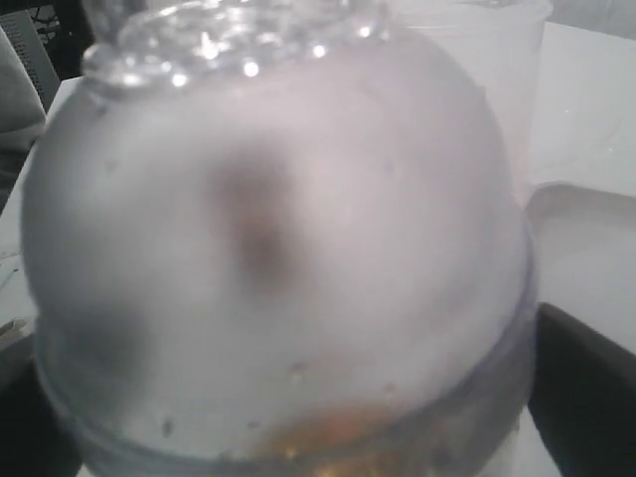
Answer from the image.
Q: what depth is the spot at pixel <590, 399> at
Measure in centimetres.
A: About 8.1 centimetres from the camera.
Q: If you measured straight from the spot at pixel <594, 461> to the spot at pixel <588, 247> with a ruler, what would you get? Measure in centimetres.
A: roughly 24.8 centimetres
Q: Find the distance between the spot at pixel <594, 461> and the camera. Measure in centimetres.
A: It's roughly 7.7 centimetres from the lens.
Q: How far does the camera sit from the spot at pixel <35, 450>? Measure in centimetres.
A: 7.0 centimetres.
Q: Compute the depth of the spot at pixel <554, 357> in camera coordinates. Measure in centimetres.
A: That's 9.3 centimetres.
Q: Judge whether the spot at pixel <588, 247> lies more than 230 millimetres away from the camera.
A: yes
